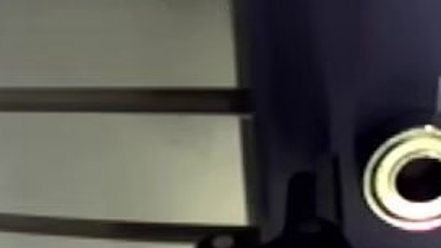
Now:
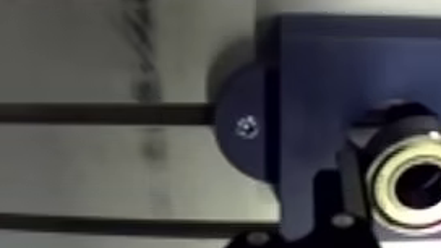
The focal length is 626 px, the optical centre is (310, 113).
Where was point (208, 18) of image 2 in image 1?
out of view
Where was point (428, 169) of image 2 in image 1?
moved
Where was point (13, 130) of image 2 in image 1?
out of view
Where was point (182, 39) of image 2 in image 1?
out of view
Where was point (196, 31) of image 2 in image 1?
out of view
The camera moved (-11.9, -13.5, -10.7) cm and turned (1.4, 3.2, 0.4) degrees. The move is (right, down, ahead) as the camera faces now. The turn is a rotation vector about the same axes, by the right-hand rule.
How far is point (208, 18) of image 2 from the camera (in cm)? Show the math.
In image 1: out of view, so can't triangulate
Depth by eye ~ 20.4 cm
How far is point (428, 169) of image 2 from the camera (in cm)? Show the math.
In image 1: it moved, so can't triangulate
Depth by eye ~ 17.8 cm
